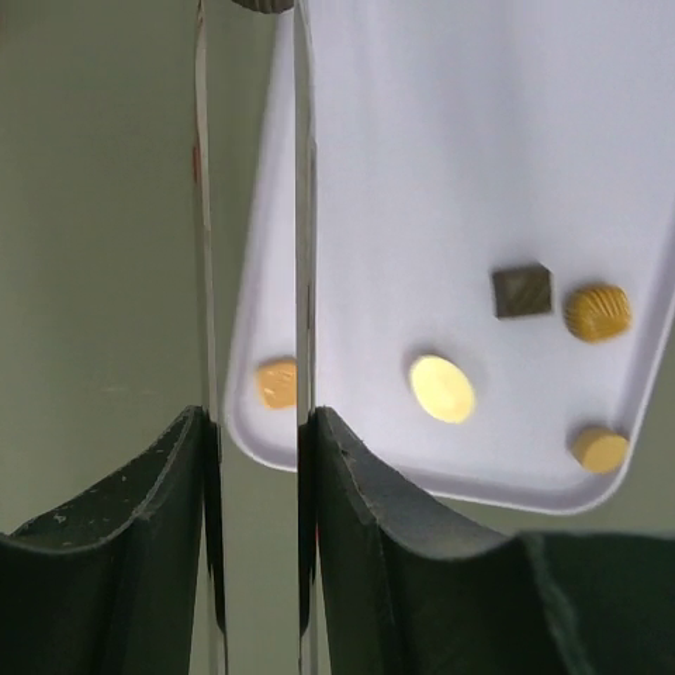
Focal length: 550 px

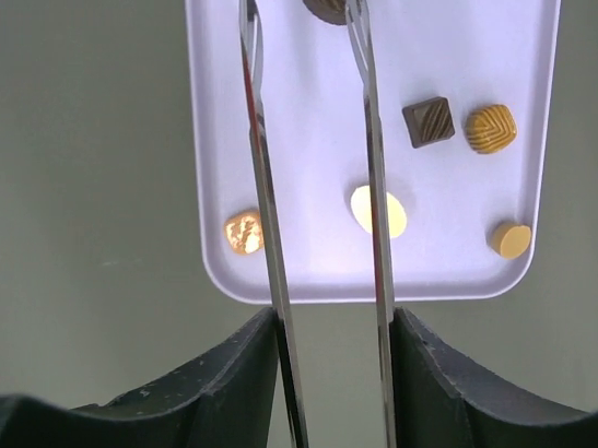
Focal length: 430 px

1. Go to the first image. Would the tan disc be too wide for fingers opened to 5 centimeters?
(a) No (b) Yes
a
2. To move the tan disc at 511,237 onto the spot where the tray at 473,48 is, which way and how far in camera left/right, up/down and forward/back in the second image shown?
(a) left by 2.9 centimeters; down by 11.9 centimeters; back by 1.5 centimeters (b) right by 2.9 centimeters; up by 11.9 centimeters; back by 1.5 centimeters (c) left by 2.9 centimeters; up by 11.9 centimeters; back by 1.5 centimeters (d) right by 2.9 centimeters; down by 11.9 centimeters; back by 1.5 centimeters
c
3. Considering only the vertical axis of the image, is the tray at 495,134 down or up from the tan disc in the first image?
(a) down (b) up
b
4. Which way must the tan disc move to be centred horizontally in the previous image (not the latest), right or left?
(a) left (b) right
a
